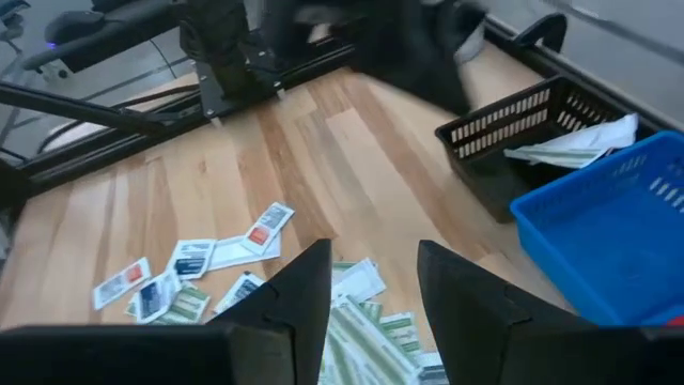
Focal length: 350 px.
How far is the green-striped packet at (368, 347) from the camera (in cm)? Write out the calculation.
True size ≈ 3.2 cm
Edge pixels: (355, 361), (383, 333)
Size in pixels = √((383 - 355)² + (361 - 333)²) = 40 px
Depth = focal length · true size / size in pixels = 350 · 3.2 / 40 = 28.0 cm
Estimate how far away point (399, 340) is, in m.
0.282
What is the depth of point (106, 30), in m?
0.708
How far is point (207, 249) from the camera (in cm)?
38.2
